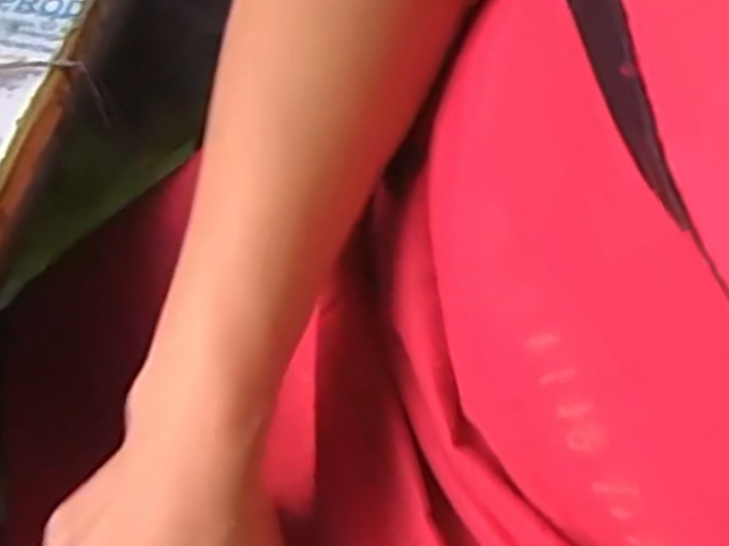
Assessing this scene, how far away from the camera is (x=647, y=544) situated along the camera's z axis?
0.262m

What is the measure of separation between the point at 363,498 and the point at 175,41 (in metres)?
0.618

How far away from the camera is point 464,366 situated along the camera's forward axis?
29.9 centimetres

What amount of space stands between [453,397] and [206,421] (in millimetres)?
84

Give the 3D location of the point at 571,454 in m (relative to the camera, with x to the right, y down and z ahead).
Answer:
(0.062, 0.055, 0.271)

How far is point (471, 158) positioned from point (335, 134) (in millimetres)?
49

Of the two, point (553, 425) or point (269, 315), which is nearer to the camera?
point (553, 425)

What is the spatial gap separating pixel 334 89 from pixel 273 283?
70 mm

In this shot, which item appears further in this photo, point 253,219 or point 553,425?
point 253,219

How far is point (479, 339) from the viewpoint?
0.290m

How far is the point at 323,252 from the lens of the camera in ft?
1.038

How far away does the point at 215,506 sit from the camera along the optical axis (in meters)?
0.288

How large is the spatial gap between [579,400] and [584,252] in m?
0.046

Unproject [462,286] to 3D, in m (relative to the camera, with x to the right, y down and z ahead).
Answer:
(0.032, 0.005, 0.297)

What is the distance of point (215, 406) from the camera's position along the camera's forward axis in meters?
0.294

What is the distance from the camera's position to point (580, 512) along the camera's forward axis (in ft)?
0.911

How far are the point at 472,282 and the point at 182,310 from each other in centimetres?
10.0

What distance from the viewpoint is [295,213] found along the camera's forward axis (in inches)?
12.17

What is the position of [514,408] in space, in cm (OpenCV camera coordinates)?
(4.8, 4.3, 28.5)

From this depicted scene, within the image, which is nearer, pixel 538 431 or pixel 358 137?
pixel 538 431

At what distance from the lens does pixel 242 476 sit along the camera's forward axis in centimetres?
29.2
